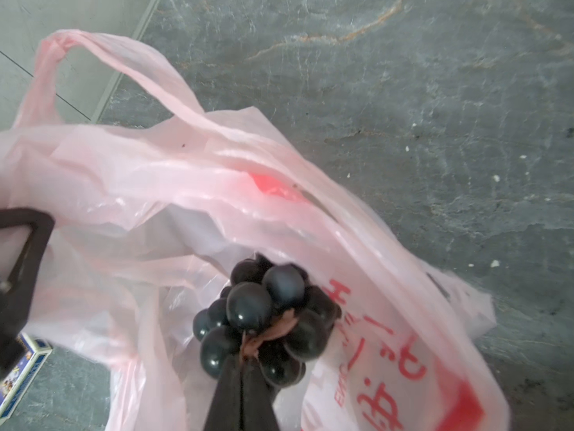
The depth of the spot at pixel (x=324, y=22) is 0.327 m.
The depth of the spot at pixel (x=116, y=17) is 0.408 m.
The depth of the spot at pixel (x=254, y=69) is 0.327 m.
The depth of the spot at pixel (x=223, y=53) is 0.341 m.
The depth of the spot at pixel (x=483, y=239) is 0.251 m.
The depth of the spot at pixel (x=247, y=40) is 0.339 m.
